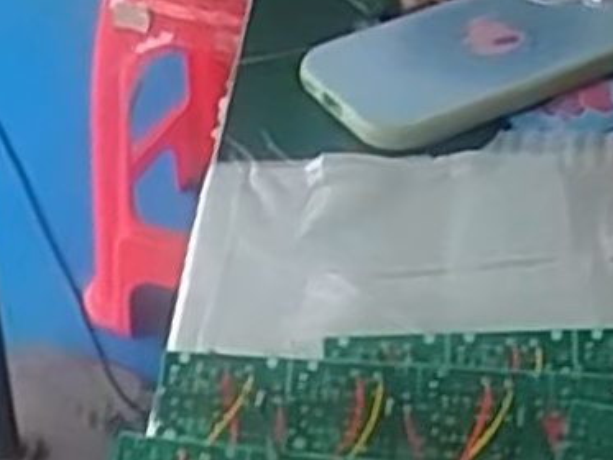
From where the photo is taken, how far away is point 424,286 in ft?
1.311

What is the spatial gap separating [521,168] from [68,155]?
1371mm

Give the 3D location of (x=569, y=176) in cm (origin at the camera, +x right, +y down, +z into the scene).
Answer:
(9.3, -1.9, 43.6)

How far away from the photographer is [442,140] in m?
0.456

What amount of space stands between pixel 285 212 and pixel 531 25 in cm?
14.5

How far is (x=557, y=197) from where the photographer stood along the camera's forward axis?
425 millimetres

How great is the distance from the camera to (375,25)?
1.734ft

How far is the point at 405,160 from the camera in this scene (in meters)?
0.453

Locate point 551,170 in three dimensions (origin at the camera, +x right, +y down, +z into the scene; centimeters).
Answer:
(8.7, -2.1, 44.1)

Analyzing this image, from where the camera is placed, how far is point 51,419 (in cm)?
132.1

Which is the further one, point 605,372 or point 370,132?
point 370,132

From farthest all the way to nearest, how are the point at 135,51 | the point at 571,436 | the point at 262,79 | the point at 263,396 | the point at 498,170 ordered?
the point at 135,51
the point at 262,79
the point at 498,170
the point at 263,396
the point at 571,436

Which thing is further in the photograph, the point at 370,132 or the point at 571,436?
the point at 370,132

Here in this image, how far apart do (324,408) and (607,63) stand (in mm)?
215

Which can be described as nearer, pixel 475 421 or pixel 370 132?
pixel 475 421

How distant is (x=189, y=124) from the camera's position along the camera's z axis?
1.542 m

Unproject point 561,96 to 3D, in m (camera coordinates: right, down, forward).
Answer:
(0.097, -0.051, 0.471)

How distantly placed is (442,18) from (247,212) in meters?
0.139

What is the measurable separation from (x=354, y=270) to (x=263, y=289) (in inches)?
1.18

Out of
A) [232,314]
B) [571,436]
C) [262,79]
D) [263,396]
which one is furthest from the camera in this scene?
[262,79]

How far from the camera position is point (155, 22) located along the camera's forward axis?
1.274 meters

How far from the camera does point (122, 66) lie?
134.3 centimetres

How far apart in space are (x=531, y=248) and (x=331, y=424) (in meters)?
0.108
